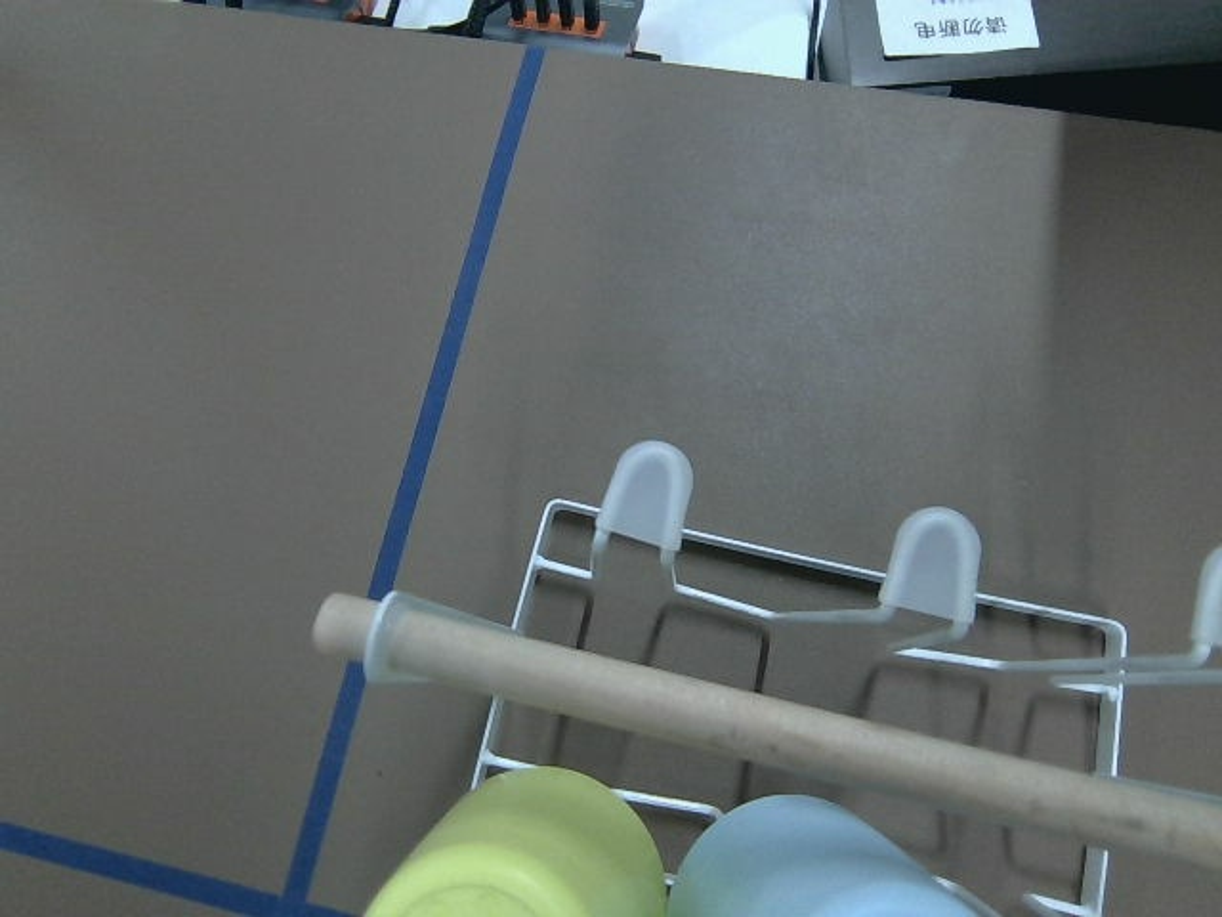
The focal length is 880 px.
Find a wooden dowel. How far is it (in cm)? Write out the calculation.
Location: (451, 650)
Endpoints: (799, 772), (815, 709)
Apparent size = sqrt((815 - 799)^2 + (772 - 709)^2) = 65 px
True size ≈ 1.3 cm
Distance = focal length * true size / apparent size = 880 * 1.3 / 65 = 17.6 cm
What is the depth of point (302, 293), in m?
0.411
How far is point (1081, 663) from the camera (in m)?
0.337
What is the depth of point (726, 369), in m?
0.384
